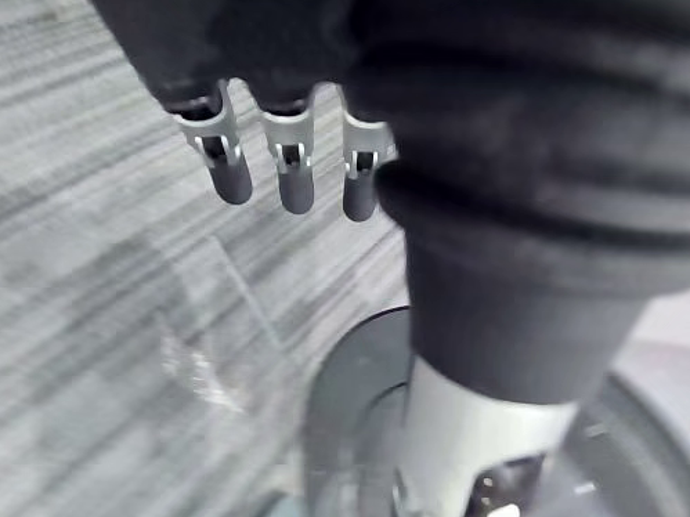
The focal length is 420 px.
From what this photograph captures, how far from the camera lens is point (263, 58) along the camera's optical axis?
7.3 cm

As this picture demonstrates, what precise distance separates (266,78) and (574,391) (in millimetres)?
85

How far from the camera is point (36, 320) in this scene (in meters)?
0.50

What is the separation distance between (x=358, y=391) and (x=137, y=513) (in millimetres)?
433

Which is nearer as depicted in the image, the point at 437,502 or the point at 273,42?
the point at 273,42

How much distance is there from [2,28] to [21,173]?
0.16m

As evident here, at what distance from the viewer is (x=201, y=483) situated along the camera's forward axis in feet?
2.12

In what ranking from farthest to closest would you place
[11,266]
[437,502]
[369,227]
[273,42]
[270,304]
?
1. [369,227]
2. [270,304]
3. [11,266]
4. [437,502]
5. [273,42]

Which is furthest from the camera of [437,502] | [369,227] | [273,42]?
[369,227]

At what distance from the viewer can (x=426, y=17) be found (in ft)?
0.19

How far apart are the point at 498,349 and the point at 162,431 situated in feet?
2.12

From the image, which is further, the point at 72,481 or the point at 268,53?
the point at 72,481

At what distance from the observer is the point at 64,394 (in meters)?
0.52

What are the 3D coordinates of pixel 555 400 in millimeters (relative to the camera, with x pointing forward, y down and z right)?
(84, 29, 43)

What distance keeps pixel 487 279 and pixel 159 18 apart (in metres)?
0.07

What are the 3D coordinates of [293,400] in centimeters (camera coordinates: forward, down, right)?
(76.3, 26.3, -9.5)

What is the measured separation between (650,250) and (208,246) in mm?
630

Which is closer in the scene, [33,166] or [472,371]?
[472,371]

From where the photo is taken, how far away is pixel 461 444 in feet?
0.40

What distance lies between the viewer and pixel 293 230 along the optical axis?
0.75 meters

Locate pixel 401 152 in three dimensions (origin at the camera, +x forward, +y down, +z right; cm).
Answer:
(7.1, -1.8, 1.0)

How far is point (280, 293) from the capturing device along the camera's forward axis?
2.401 feet

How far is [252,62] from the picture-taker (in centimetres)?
7.5
